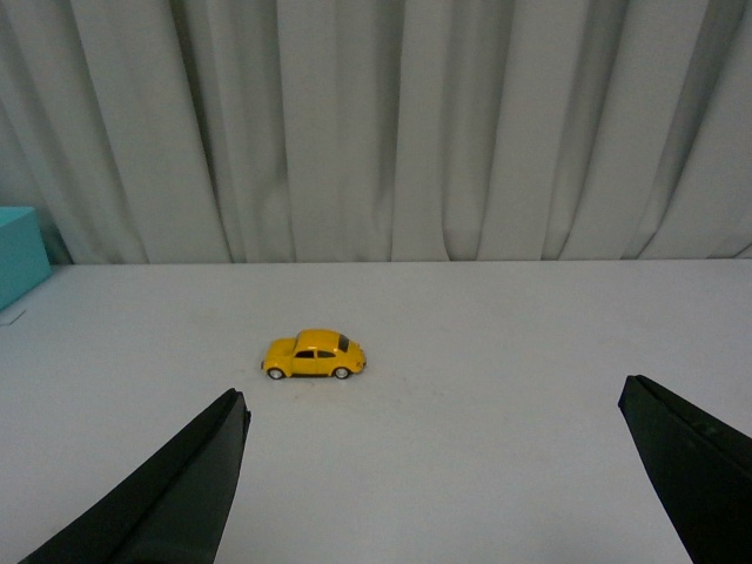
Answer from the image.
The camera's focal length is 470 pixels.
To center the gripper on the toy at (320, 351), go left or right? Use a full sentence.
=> Measured against the claw, the toy at (320, 351) lies left.
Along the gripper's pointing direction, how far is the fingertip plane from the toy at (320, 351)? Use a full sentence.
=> Along the tool axis, the toy at (320, 351) sits beyond the tool tip by 29.1 cm.
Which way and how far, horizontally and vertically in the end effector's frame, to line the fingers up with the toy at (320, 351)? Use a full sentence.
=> To line the gripper up with the toy at (320, 351) in its own frame, it should move 6.4 cm left and 21.6 cm down.
